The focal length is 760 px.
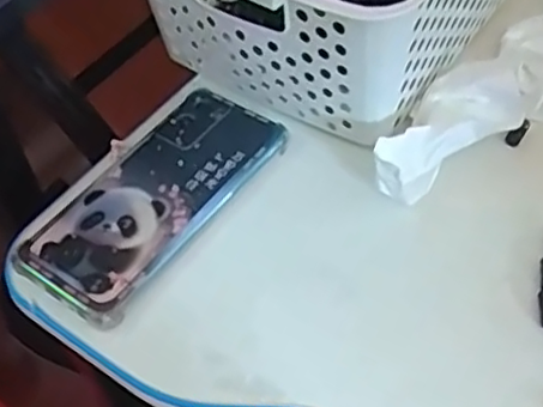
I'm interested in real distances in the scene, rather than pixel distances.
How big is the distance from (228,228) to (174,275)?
0.140 feet

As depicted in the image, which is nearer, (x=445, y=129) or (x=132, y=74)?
(x=445, y=129)

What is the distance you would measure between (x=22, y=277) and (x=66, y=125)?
0.784 ft

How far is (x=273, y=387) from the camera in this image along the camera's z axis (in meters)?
0.38

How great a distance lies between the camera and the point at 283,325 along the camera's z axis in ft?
1.32

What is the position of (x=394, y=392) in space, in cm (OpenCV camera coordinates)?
(6.0, 9.2, 37.1)

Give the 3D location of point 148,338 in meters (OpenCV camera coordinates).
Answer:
(-0.064, 0.070, 0.398)

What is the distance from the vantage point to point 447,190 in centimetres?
44.2

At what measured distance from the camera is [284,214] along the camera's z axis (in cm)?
44.5

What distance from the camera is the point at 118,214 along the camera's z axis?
44.0cm

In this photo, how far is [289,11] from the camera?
0.41m

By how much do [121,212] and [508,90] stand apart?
0.784 ft

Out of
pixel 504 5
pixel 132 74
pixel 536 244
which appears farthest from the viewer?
pixel 132 74

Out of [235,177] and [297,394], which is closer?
[297,394]

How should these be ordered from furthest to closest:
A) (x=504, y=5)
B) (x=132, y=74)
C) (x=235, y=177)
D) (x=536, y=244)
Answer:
(x=132, y=74)
(x=504, y=5)
(x=235, y=177)
(x=536, y=244)

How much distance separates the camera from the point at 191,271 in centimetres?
42.4

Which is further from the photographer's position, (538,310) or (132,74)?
(132,74)

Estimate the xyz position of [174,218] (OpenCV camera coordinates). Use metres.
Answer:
(-0.055, 0.009, 0.436)

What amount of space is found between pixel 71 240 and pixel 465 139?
9.11 inches

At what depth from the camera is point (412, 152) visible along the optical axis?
0.43 meters

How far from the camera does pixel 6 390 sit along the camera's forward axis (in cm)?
122.2

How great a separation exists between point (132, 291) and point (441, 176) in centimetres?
19.0

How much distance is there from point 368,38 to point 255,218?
12.2cm
